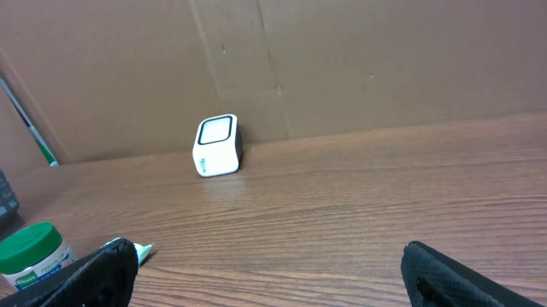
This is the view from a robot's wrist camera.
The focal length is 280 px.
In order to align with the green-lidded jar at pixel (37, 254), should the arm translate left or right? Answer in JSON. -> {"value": "left"}
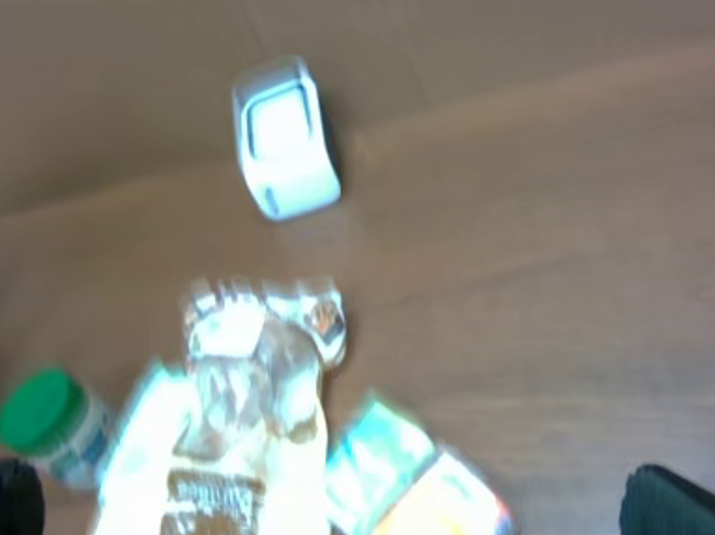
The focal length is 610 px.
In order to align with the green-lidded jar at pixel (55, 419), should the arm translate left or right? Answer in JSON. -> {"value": "left"}
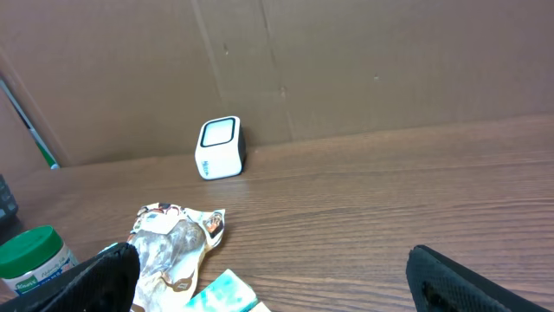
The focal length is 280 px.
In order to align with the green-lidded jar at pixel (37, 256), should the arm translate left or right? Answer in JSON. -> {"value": "left"}
